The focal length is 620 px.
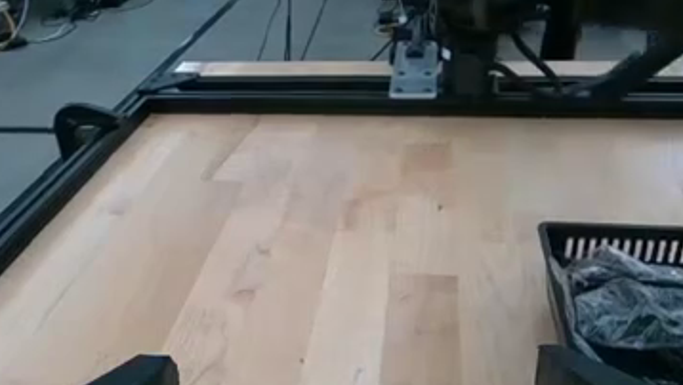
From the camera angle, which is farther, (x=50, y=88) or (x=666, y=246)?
(x=50, y=88)

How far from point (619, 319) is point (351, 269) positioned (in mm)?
195

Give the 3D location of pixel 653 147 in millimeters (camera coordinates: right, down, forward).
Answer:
(288, -40, 600)

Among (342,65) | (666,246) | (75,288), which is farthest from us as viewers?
(342,65)

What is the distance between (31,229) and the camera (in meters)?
0.493

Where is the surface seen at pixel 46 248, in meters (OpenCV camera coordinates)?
(-0.239, 0.045, 0.481)

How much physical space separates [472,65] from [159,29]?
12.374 feet

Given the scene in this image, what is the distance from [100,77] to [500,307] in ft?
10.899

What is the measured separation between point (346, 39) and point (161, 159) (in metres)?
3.073

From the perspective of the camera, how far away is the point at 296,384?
35.2cm

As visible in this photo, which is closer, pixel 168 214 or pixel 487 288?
pixel 487 288

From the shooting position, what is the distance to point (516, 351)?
0.373 meters

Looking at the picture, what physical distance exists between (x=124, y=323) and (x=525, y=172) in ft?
1.195

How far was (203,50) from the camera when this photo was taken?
3.592 m

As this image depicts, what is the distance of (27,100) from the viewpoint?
309.9cm

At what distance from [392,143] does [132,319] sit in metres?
0.319

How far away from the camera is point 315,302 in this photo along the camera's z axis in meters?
0.417

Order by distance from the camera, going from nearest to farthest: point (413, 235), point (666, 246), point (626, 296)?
1. point (626, 296)
2. point (666, 246)
3. point (413, 235)

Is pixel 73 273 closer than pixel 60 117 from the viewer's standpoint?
Yes

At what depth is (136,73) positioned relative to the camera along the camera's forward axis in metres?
3.366

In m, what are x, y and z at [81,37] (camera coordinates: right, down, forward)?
(-1.704, -1.011, 4.033)

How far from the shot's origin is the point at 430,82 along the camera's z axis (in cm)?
70.0

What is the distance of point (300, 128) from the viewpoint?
66.3 cm
